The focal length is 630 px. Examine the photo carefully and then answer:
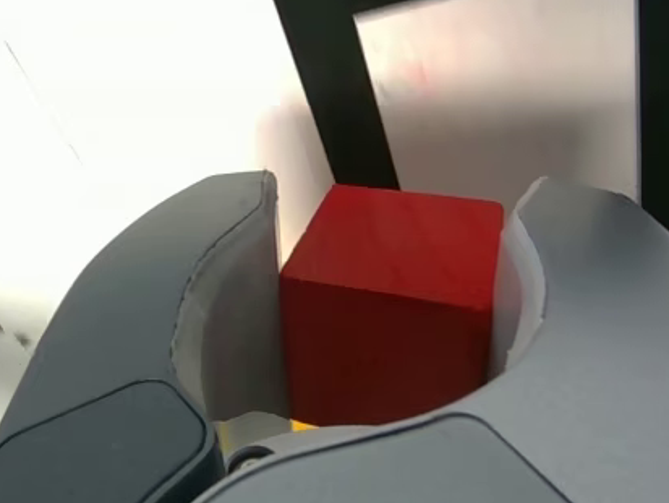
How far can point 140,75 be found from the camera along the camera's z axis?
171 mm

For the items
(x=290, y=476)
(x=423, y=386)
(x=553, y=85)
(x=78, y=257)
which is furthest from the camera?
(x=78, y=257)

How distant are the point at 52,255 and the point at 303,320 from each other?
144mm

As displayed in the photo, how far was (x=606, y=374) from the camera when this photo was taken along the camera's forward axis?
70 millimetres

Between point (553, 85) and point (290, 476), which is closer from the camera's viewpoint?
point (290, 476)

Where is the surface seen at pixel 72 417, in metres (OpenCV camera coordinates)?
(-0.031, 0.019, 0.072)

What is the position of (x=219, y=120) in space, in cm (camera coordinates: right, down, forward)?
(-3.3, -3.7, 17.8)

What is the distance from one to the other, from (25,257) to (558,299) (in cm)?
20.4

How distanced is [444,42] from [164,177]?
92 mm

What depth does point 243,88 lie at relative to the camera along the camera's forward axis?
17.0cm

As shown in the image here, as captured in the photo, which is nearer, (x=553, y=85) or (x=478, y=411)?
(x=478, y=411)

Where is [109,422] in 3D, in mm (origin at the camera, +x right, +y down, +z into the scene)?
(-26, 20, 71)

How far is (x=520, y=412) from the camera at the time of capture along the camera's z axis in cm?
6.6

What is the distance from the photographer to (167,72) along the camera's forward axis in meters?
0.17

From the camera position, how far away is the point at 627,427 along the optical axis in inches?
2.53

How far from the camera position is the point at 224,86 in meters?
0.17

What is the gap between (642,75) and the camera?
0.15m

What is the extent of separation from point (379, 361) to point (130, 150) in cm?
11.2

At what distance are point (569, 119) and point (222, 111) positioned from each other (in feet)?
0.30

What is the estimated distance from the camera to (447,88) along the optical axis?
0.16 m

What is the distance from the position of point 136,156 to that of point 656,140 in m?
0.14

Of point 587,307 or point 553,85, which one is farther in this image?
point 553,85

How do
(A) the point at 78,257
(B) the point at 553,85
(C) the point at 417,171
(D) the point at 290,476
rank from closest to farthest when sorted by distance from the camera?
(D) the point at 290,476
(B) the point at 553,85
(C) the point at 417,171
(A) the point at 78,257
